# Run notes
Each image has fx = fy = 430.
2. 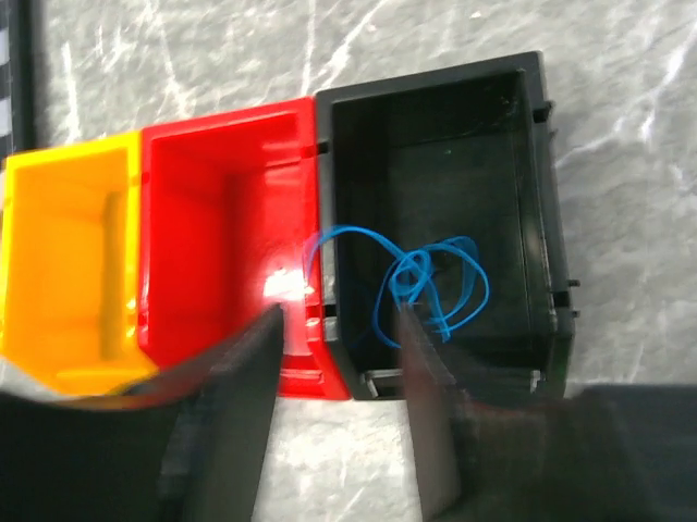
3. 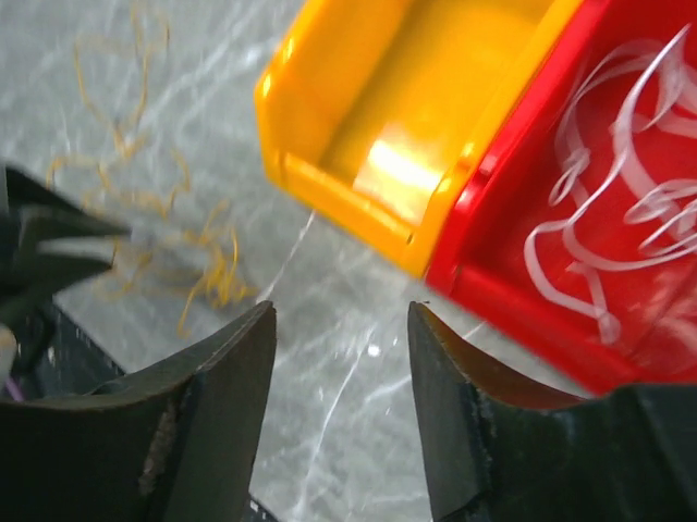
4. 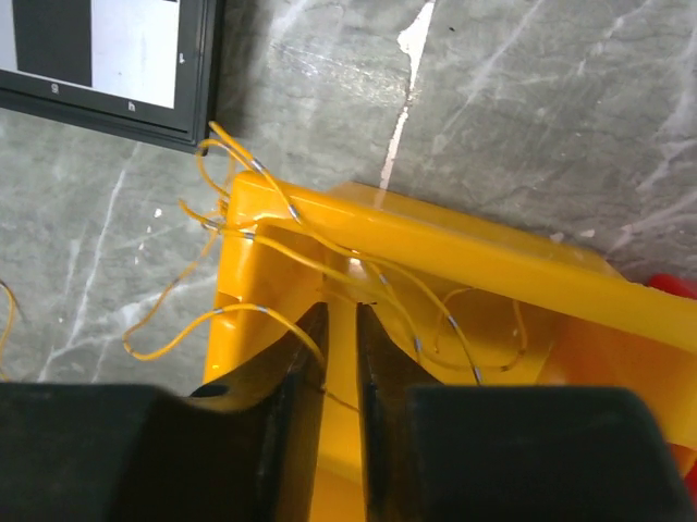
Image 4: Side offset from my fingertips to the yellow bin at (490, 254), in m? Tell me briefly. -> Around 0.035 m right.
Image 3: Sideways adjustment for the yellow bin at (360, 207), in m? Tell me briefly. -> It's 0.006 m right.
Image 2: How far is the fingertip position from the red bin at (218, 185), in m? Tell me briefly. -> Close to 0.217 m.
